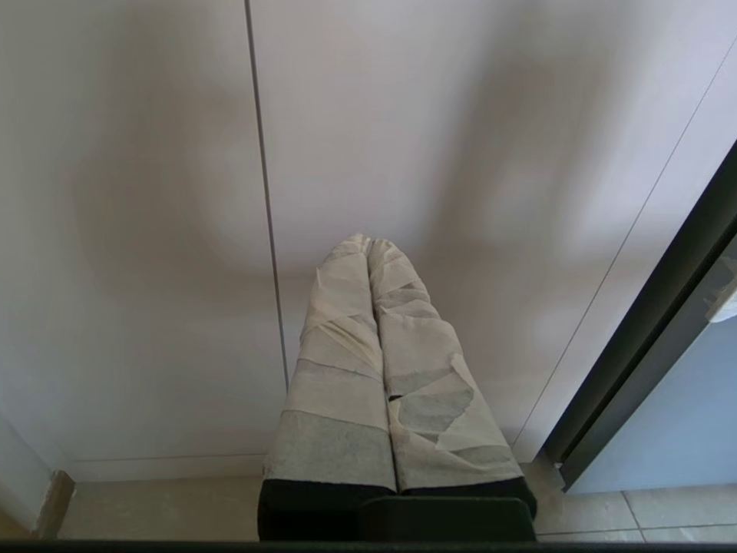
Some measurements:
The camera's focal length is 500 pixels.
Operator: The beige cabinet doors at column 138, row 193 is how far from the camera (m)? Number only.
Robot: 0.536
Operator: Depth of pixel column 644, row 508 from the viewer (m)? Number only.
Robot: 1.150
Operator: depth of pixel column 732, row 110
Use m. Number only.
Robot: 0.572
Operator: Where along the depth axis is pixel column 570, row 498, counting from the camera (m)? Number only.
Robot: 1.158
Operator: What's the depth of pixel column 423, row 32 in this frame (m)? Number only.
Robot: 0.462
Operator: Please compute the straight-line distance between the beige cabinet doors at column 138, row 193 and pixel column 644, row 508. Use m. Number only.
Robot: 1.206
